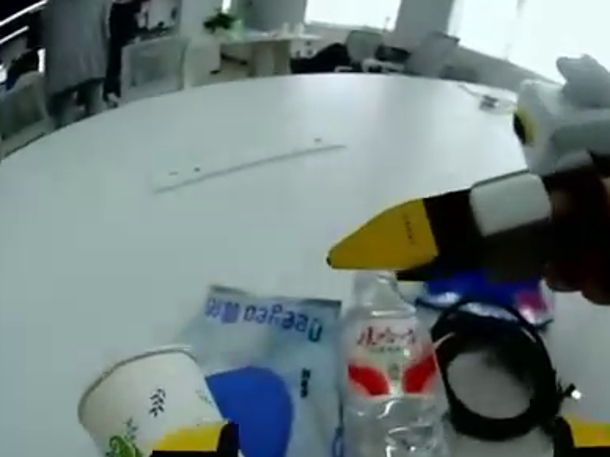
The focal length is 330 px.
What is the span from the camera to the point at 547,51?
164.4cm

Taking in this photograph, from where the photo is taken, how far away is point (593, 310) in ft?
0.79

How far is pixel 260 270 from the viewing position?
0.925ft

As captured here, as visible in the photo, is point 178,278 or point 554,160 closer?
point 554,160

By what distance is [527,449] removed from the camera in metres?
0.14

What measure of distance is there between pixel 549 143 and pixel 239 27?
367.2 cm

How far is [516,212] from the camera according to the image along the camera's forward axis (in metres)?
0.11

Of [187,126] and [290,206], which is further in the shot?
[187,126]

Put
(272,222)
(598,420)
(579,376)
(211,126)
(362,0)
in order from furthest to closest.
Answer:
(362,0) → (211,126) → (272,222) → (579,376) → (598,420)

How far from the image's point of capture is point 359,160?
0.47 metres

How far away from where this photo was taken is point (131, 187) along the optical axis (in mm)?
407

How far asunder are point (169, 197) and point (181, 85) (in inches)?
75.95

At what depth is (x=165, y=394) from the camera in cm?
11.6

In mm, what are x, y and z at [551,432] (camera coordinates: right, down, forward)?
(162, 137, 148)

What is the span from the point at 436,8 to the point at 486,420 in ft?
10.29

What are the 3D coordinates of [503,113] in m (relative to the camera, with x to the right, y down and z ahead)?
(0.627, -0.413, 0.925)

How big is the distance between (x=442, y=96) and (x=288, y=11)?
4.14 m

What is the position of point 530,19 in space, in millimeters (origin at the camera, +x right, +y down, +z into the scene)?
(1452, -1632, 1664)

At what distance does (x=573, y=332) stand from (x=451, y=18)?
2.90m

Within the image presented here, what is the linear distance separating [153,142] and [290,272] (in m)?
0.41

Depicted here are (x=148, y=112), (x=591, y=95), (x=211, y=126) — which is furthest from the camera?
(x=148, y=112)

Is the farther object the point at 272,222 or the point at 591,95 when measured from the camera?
the point at 272,222

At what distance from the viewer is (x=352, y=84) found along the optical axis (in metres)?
0.95
